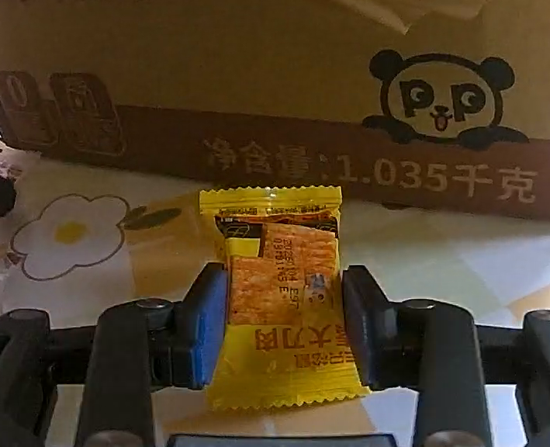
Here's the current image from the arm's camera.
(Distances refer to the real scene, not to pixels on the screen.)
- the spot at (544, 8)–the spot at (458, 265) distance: 8.9 centimetres
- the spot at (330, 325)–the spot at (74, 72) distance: 16.5 centimetres
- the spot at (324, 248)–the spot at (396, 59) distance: 7.0 centimetres
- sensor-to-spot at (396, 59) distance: 17.7 centimetres
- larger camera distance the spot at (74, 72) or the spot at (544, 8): the spot at (74, 72)
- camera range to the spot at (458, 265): 19.1 centimetres
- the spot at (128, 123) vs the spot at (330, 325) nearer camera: the spot at (330, 325)
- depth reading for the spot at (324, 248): 14.7 centimetres
